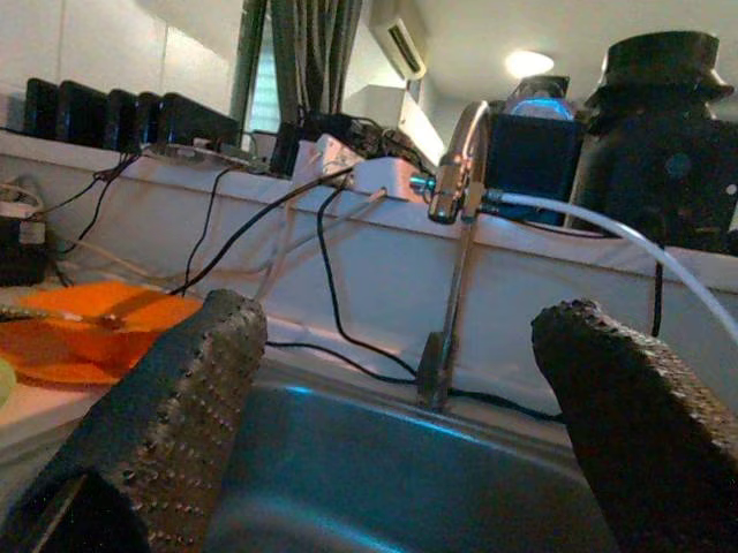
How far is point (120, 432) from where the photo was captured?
0.056 meters

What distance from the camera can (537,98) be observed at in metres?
0.643

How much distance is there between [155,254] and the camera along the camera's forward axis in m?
0.711

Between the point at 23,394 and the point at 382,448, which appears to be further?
the point at 382,448

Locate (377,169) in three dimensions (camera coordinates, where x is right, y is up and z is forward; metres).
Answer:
(0.009, 0.124, 0.559)

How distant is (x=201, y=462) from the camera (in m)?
0.067

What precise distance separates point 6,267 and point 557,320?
846 mm

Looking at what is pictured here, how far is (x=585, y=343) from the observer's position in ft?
0.277

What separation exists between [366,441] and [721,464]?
0.499 m

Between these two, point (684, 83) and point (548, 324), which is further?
point (684, 83)

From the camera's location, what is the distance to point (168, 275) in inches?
27.57

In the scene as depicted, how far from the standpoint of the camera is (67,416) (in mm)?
398

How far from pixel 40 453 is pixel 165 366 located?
371 mm

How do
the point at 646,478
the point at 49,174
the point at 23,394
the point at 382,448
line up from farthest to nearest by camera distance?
the point at 49,174, the point at 382,448, the point at 23,394, the point at 646,478

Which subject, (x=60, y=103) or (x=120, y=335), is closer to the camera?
(x=120, y=335)

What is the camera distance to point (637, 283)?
1.677ft

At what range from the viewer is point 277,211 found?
62.6 centimetres

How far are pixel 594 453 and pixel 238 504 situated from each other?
0.538 metres

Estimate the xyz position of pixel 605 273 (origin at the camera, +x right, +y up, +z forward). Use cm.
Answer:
(26.6, -0.1, 52.1)

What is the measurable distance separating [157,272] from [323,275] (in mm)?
278

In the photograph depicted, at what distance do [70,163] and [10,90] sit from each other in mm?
266

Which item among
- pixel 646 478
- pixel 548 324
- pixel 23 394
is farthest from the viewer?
pixel 23 394

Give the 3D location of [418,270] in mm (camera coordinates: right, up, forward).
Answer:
(60, 3, 580)
